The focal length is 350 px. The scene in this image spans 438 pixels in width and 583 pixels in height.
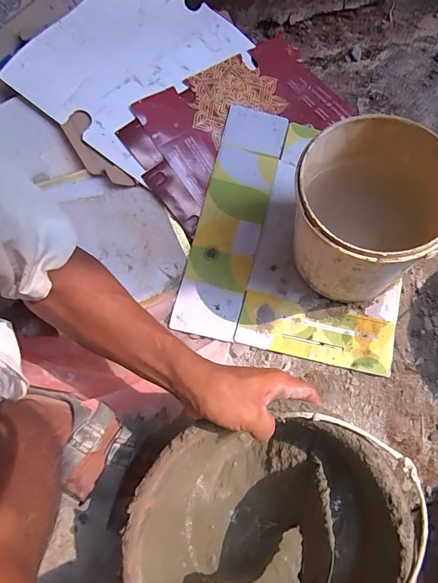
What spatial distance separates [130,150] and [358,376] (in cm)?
47.4

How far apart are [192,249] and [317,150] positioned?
24.4cm

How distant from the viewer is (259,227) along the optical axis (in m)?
0.548

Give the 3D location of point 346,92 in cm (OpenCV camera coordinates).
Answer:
(24.3, -37.4, 60.7)

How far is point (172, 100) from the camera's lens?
1.833ft

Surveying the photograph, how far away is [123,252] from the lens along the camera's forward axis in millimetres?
558

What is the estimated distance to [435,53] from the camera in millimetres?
579

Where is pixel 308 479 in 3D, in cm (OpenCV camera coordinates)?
(10.3, 20.8, 38.2)

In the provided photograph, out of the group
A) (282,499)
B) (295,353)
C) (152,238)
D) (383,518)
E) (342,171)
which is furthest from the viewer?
(152,238)

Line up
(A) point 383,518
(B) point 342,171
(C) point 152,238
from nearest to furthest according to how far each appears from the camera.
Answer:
(A) point 383,518 → (B) point 342,171 → (C) point 152,238

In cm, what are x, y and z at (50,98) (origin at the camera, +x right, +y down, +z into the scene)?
(-21.7, -26.2, 50.6)

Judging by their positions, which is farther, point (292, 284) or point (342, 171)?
point (292, 284)

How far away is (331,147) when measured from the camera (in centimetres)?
41.8

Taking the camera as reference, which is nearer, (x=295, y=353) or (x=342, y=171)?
(x=342, y=171)

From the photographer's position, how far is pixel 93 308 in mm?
379

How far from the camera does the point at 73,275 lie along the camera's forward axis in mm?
390

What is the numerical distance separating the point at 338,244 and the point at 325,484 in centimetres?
23.6

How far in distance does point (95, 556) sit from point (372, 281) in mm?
496

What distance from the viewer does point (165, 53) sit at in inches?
22.04

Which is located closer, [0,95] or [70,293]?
[70,293]

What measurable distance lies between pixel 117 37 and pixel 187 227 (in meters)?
0.293

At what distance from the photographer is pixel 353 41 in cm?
60.6

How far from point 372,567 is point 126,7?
2.576 ft
